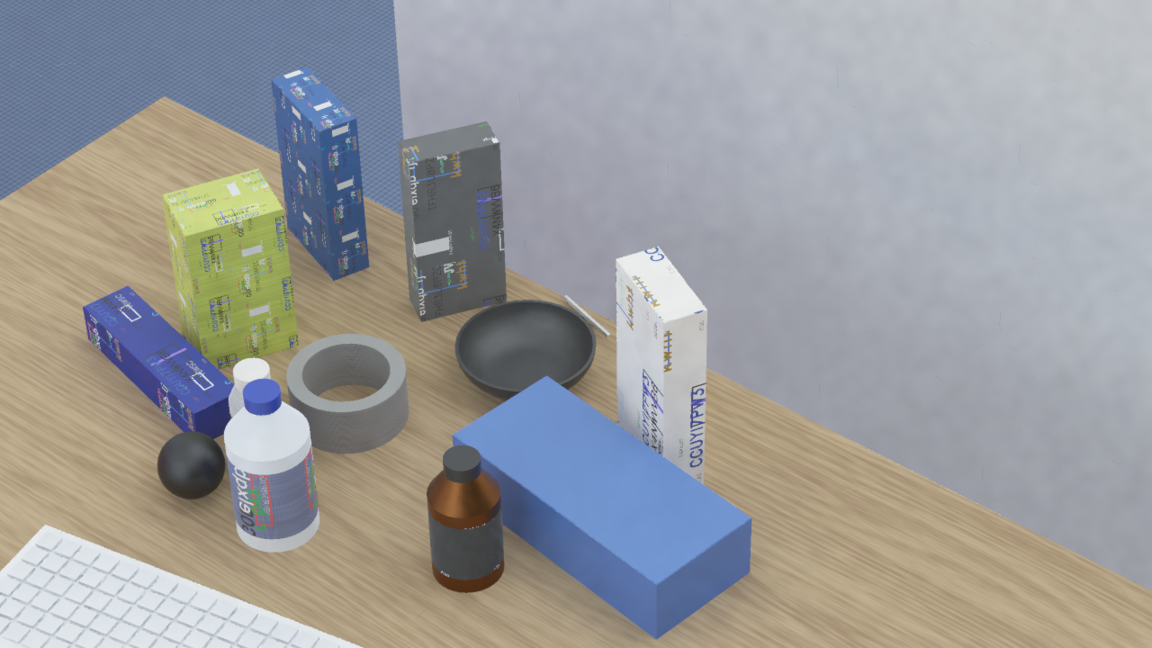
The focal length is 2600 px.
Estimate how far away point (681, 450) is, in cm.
214.8
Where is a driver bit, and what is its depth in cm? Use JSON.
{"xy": [587, 317], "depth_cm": 235.3}
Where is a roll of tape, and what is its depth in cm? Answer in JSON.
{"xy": [344, 369], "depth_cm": 228.2}
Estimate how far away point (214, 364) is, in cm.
230.6
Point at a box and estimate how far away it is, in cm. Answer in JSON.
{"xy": [160, 362], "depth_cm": 226.1}
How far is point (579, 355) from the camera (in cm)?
230.1
